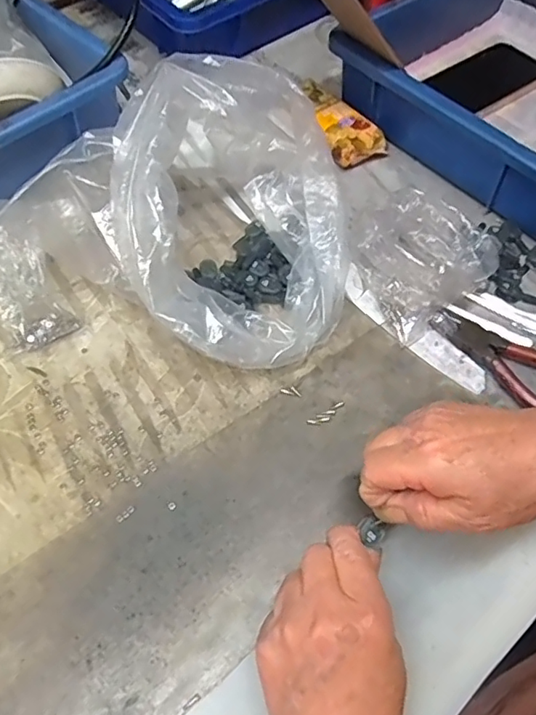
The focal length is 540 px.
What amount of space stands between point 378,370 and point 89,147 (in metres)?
0.266

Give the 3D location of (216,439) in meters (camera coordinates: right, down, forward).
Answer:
(-0.036, 0.057, 0.380)

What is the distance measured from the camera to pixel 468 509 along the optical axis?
0.888ft

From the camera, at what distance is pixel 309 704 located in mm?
255

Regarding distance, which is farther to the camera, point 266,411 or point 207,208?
point 207,208

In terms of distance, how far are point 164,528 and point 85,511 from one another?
54 mm

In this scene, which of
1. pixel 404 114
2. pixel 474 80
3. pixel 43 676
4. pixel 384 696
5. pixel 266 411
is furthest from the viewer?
pixel 474 80

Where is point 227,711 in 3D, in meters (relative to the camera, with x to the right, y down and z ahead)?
(-0.021, 0.187, 0.287)

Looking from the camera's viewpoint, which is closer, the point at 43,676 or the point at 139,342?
the point at 43,676

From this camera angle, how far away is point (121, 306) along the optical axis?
438mm

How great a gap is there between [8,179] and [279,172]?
0.753 ft

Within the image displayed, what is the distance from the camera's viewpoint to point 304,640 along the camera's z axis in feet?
0.850

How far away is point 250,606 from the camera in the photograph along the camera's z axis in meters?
0.324

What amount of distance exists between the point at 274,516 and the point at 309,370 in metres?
0.113

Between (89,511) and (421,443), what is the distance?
21.6cm

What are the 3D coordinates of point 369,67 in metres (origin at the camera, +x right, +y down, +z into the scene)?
(0.091, -0.259, 0.487)

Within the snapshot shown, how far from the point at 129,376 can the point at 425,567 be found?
0.240 m

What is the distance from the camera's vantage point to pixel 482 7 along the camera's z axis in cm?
61.5

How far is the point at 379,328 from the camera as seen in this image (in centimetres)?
42.4

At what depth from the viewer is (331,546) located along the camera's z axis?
0.298 m

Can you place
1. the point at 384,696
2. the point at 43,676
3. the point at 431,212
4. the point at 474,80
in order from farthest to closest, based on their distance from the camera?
the point at 474,80, the point at 431,212, the point at 43,676, the point at 384,696

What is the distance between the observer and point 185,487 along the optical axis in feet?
1.186

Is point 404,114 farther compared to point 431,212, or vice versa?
point 404,114
